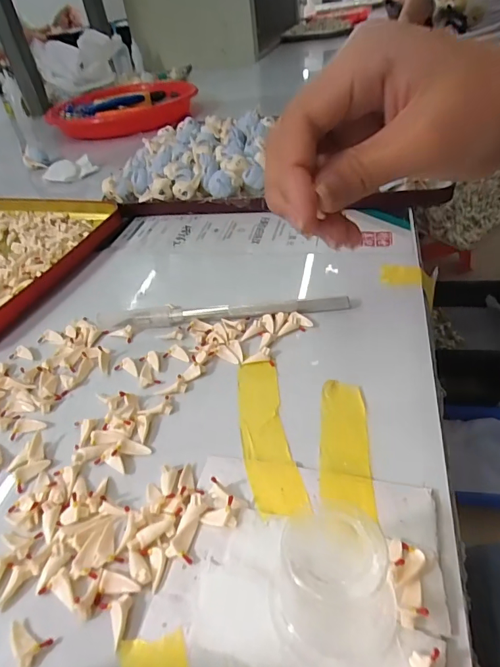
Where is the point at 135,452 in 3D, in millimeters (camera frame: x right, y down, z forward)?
(-51, 52, 195)

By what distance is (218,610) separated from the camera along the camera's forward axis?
0.457 ft

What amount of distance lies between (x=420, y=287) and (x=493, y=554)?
221mm

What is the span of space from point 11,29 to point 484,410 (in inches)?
46.42

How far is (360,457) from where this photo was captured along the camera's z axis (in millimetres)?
181

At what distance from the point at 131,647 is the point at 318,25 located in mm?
1422

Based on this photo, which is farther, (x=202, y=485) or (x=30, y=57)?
(x=30, y=57)

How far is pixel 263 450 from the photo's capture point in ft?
0.618

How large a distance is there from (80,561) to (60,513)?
0.025 meters

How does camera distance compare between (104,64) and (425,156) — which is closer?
(425,156)

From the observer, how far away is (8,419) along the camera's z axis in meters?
0.220

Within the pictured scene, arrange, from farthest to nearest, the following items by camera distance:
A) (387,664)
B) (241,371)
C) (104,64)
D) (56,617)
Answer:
(104,64), (241,371), (56,617), (387,664)

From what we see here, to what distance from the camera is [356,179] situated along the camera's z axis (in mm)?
183

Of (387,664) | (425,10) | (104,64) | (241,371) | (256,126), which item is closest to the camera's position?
(387,664)

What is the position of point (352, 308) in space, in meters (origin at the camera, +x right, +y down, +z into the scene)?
(0.060, -0.015, 0.258)

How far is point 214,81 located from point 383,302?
94.8cm

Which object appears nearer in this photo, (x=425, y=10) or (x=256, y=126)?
(x=256, y=126)

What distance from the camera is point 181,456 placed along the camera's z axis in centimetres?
19.2

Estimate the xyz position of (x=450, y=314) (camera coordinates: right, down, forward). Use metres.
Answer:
(0.563, -0.055, 1.245)

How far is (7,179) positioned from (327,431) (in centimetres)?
76.7

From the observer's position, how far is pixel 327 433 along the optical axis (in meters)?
0.192

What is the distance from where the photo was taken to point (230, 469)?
0.182 meters

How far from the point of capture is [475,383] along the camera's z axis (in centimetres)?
104.7
